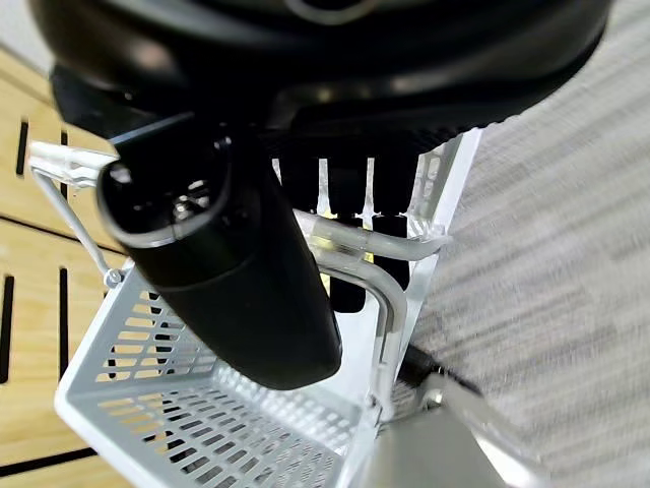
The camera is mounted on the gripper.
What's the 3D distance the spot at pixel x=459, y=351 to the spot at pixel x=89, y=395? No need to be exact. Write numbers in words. fifty-six centimetres
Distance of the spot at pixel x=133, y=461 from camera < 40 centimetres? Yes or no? yes
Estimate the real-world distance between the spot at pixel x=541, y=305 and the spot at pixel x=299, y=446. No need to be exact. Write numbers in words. forty-nine centimetres
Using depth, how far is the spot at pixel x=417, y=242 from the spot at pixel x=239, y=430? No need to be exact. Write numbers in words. thirty centimetres
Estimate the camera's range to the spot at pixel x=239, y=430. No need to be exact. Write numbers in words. thirty-two centimetres
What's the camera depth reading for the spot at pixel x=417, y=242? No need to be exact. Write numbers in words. eleven centimetres
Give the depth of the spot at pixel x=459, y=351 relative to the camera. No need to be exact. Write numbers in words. fifty-eight centimetres
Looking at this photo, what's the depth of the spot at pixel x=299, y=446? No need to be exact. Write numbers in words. thirty-one centimetres
